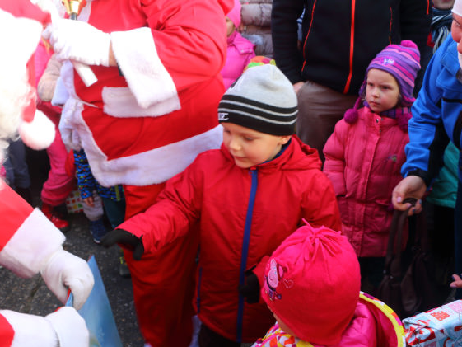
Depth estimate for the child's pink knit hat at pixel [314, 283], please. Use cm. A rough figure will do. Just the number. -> 146
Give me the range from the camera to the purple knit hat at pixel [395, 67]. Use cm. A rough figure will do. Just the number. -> 220
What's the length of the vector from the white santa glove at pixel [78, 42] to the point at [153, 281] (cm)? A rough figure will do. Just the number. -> 75
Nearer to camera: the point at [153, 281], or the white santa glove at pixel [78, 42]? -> white santa glove at pixel [78, 42]
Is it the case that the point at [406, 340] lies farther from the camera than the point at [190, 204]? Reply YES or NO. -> NO
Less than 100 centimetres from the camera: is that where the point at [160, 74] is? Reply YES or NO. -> NO
